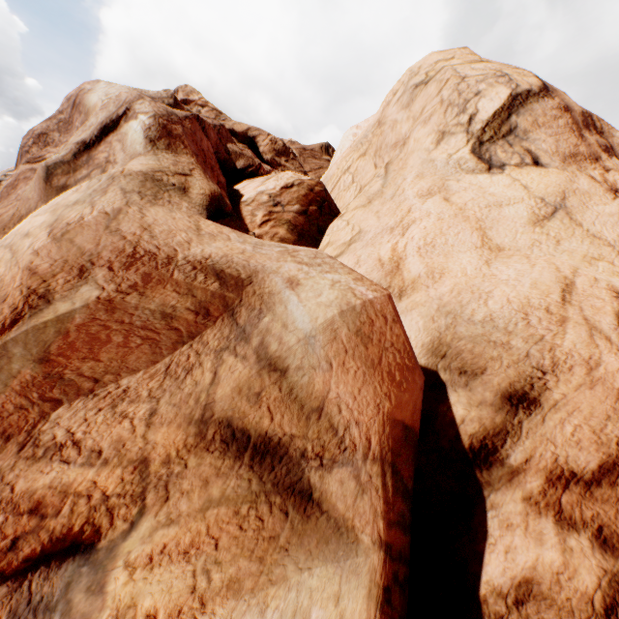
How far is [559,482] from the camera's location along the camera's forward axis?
11.3 feet

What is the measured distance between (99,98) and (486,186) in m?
11.0

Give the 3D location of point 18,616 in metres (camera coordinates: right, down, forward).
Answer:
(-2.70, 2.85, 2.87)

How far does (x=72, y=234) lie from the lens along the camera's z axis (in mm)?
4191

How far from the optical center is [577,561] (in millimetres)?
3195

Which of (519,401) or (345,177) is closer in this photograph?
(519,401)

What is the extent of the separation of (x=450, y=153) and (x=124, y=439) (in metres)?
9.05

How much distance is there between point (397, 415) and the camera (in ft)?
11.2

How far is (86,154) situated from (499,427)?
953 centimetres

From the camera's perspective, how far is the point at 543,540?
132 inches

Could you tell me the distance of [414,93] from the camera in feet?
32.7

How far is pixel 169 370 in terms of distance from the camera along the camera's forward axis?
4.00 meters

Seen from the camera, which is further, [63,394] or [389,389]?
[63,394]

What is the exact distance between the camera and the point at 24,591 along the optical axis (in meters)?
2.95

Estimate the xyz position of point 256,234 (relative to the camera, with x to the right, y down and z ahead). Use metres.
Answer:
(-1.36, -1.94, 8.00)

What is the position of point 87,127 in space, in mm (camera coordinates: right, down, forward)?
(-5404, -4439, 7535)

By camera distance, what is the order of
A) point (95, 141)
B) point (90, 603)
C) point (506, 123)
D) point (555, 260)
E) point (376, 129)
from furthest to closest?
point (376, 129) > point (506, 123) > point (95, 141) > point (555, 260) > point (90, 603)

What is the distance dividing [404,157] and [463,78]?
9.42ft

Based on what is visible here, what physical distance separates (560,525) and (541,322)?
2.46 metres

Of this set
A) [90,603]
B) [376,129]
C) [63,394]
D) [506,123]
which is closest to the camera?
[90,603]

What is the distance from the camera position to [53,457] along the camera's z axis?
3.41m

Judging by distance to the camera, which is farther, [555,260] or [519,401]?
[555,260]

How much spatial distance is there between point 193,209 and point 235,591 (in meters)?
5.16
